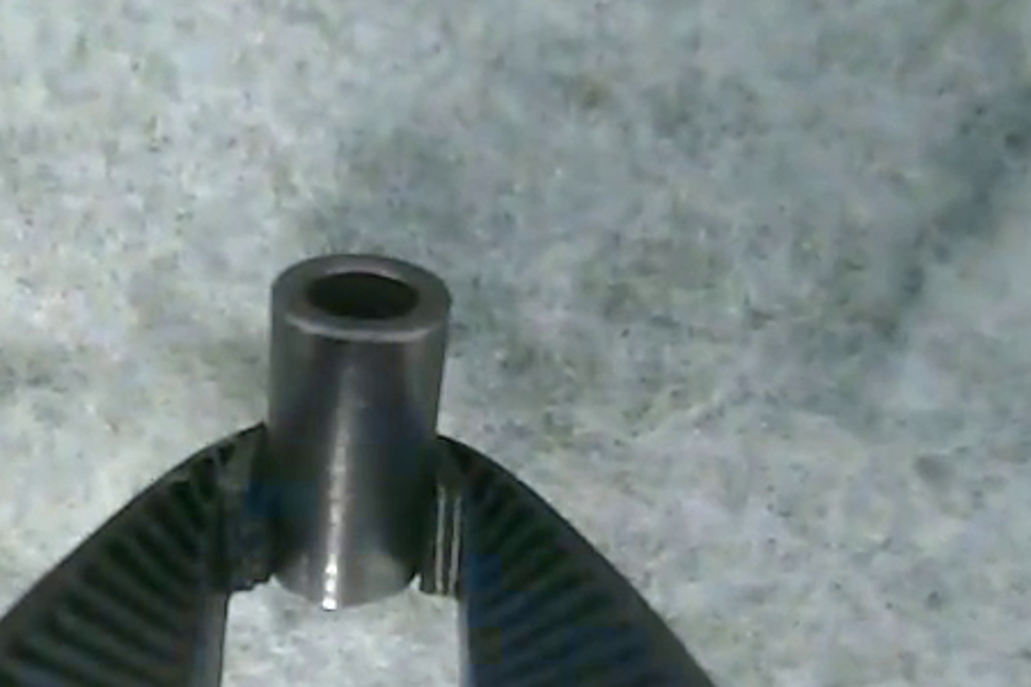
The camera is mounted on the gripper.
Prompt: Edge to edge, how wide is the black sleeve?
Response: roughly 0.7 in

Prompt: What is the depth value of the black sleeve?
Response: roughly 4.2 in

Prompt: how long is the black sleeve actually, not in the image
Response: roughly 1.6 in

